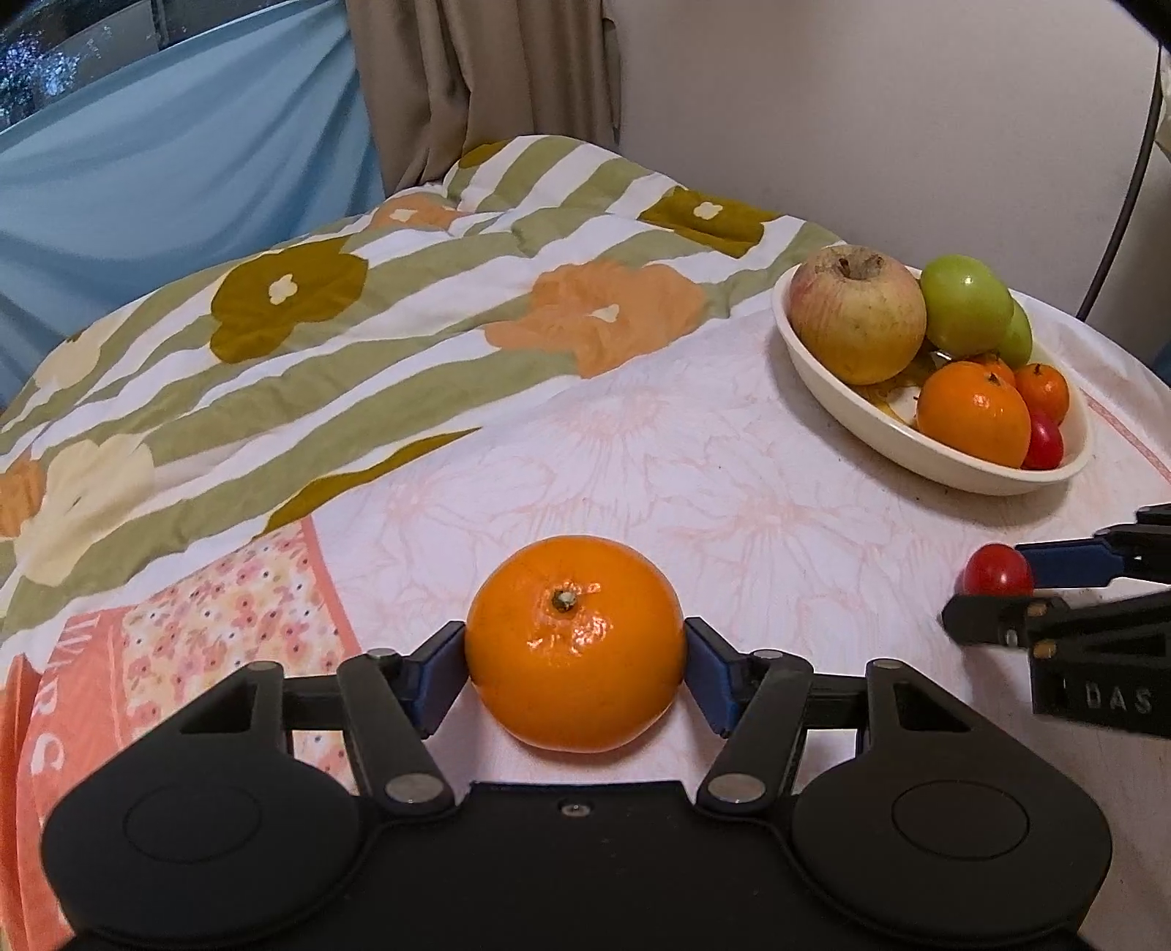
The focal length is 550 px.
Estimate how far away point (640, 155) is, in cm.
119.0
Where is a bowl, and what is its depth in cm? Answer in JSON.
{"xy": [941, 464], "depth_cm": 18.2}
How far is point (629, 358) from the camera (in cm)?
57.6
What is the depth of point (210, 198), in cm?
87.4
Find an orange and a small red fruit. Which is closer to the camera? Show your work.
Orange: at (575, 648), depth ≈ 12.0 cm
Small red fruit: at (997, 569), depth ≈ 15.4 cm
Depths: 12.0 < 15.4
Closer: orange
